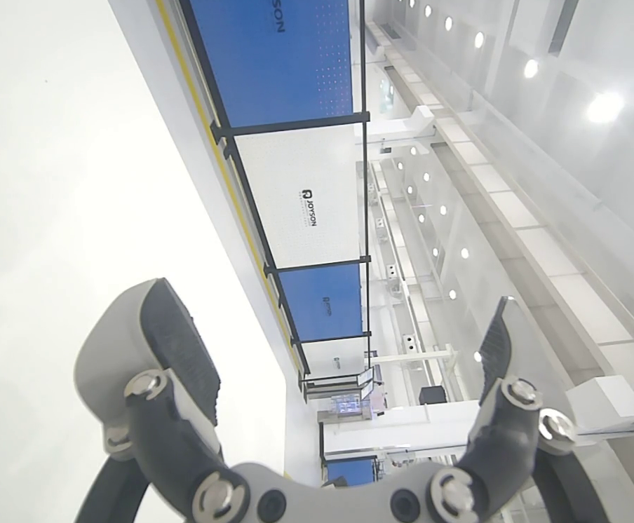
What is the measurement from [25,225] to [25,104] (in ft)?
0.294

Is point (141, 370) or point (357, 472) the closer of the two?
point (141, 370)

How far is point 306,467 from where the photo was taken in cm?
356.7

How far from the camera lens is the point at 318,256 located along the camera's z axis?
9.931ft

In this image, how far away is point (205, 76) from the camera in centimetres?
214.3

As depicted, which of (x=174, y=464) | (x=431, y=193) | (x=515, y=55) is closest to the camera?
(x=174, y=464)

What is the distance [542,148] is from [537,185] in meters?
0.495

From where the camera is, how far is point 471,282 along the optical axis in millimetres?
5222

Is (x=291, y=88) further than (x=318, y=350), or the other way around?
(x=318, y=350)

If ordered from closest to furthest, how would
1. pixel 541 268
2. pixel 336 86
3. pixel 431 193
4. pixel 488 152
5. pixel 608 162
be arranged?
pixel 336 86
pixel 608 162
pixel 541 268
pixel 488 152
pixel 431 193

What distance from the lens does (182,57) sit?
1993 millimetres

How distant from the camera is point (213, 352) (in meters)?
0.505

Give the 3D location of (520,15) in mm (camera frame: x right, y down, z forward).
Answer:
(2703, -3266, 4169)

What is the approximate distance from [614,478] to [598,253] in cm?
248.3

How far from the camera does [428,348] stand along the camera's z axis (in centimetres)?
536.5

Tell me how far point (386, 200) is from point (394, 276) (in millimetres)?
1830

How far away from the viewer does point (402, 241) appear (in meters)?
6.519

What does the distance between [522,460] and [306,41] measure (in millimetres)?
2374

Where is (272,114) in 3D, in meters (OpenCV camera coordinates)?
(-0.298, -1.006, 2.264)

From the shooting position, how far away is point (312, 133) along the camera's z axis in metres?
2.334

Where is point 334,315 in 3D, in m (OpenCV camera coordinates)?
(0.201, 0.616, 3.466)

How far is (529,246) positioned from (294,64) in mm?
3779
